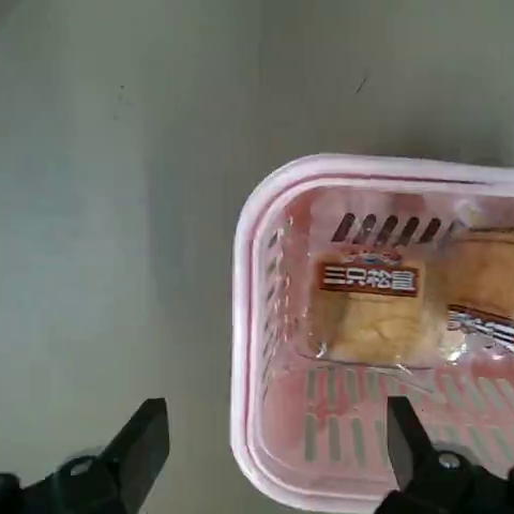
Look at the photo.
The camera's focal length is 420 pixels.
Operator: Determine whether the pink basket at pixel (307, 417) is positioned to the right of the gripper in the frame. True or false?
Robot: True
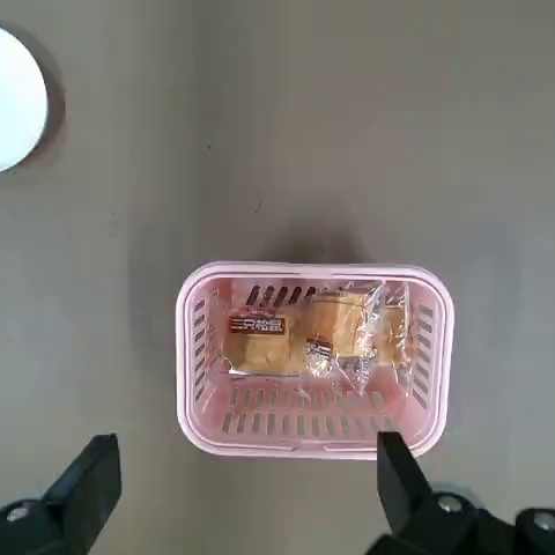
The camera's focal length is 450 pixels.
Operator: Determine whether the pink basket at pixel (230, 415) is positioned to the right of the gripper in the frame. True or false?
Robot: False
